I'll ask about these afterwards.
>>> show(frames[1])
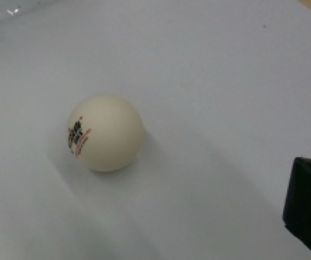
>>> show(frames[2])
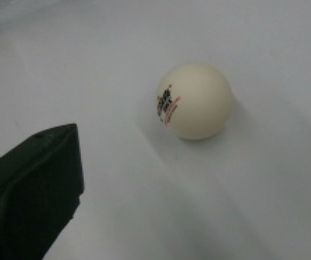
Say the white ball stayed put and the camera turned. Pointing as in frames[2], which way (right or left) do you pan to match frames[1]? Right.
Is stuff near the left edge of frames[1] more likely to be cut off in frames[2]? No.
